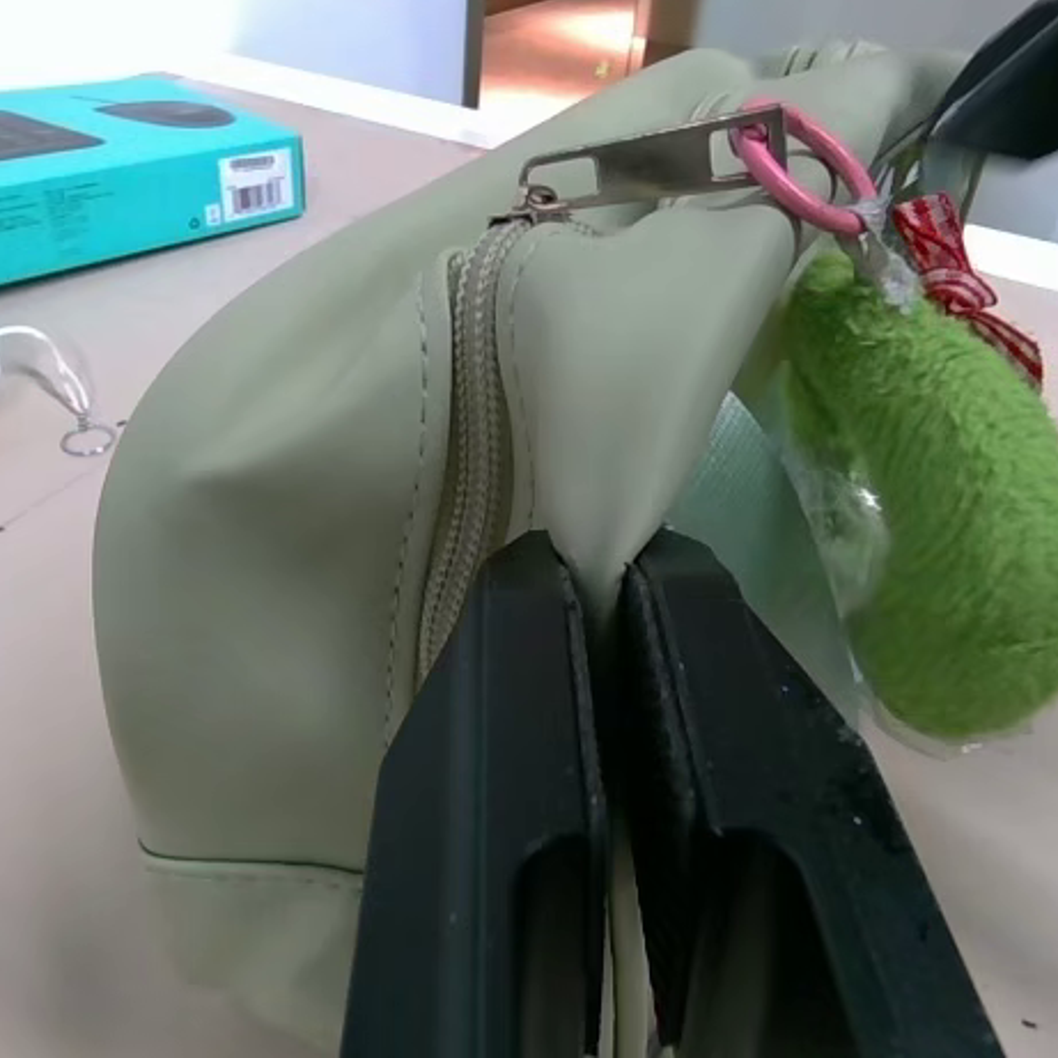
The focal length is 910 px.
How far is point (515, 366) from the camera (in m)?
0.098
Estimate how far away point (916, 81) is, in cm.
14.9
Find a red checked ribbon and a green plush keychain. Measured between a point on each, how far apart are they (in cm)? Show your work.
Red checked ribbon: pixel (926, 221), depth ≈ 11.4 cm
Green plush keychain: pixel (971, 623), depth ≈ 9.7 cm
Offset in the image plane ≈ 4.9 cm
Depth offset = 11.4 − 9.7 = 1.7 cm
Straight-line distance = √(offset in the image plane² + depth offset²) = √(4.9² + 1.7²) = 5.2 cm
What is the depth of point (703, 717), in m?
0.064
